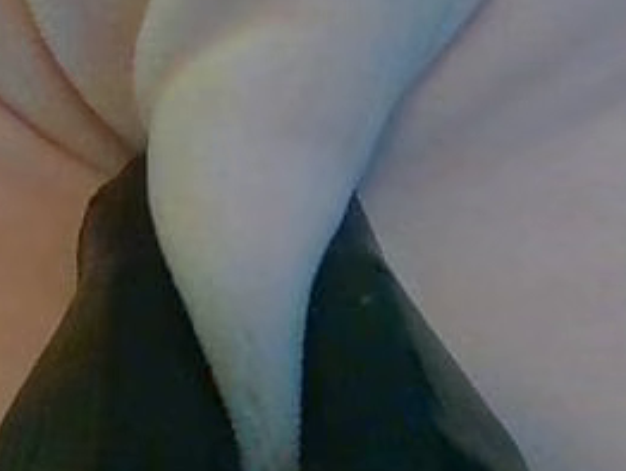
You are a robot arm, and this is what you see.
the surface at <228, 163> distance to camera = 6.9 centimeters
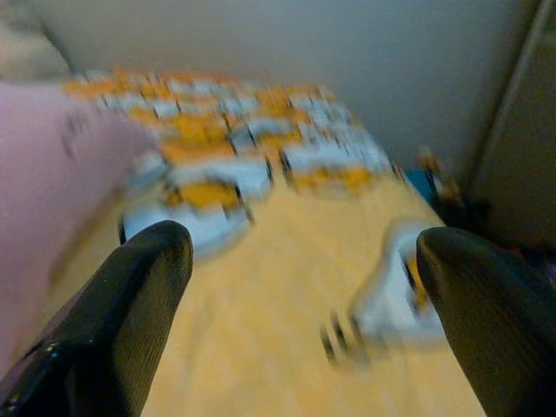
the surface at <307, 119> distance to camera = 88.1 centimeters
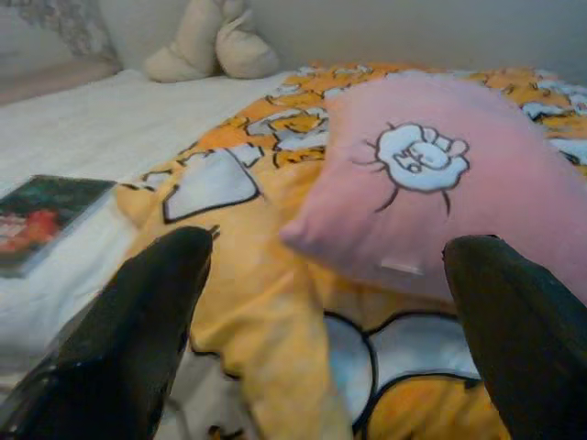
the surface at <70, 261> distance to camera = 41.8 centimeters
